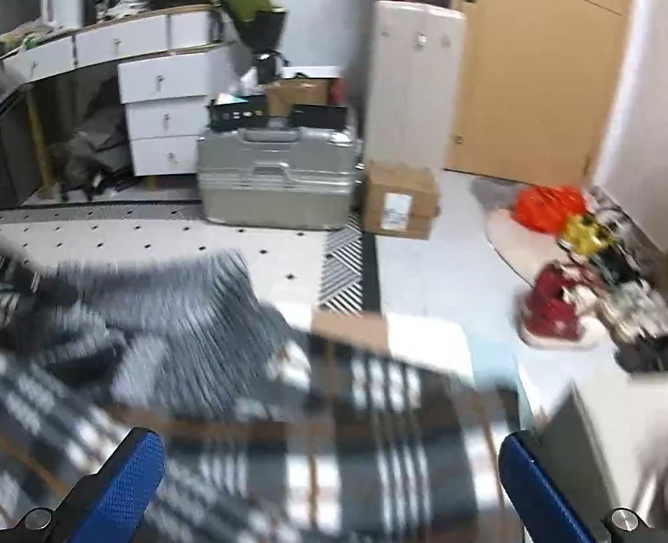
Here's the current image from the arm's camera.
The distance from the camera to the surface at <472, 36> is 140.4cm.
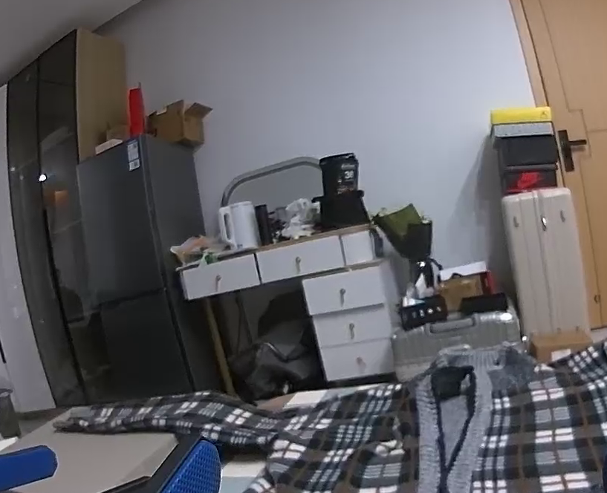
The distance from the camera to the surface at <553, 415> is 44.8cm.
